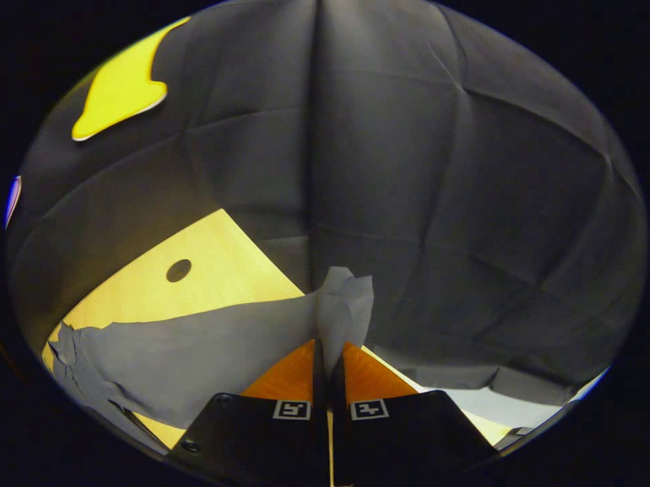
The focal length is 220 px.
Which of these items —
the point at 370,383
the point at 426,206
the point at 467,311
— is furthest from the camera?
the point at 467,311

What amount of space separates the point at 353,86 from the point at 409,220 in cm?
33.5

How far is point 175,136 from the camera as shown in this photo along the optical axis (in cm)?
27.7

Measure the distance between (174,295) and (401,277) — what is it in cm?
51.5

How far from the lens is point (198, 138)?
31.6cm

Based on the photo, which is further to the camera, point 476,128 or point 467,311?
point 467,311

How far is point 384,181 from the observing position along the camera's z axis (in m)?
0.415

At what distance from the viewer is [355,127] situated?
36.5cm

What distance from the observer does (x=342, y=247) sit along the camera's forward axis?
1.877 feet

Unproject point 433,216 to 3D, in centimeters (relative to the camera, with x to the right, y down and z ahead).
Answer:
(22.6, -6.6, 41.0)

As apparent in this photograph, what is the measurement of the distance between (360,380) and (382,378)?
0.011 metres

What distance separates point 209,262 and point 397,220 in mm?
392

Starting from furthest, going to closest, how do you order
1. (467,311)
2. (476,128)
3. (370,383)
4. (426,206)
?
1. (467,311)
2. (426,206)
3. (476,128)
4. (370,383)

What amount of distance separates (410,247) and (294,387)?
46.3 cm

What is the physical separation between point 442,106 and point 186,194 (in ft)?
1.731

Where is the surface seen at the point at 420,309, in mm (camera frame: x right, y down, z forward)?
(272, 211, 548)

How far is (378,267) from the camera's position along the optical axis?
1.820 ft

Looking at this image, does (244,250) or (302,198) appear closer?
(244,250)

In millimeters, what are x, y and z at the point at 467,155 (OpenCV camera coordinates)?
(258, -184, 302)

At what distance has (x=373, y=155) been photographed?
1.278 ft

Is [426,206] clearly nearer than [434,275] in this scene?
Yes

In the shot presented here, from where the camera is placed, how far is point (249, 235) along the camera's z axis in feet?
1.851

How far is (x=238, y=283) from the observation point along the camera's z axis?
0.311 m
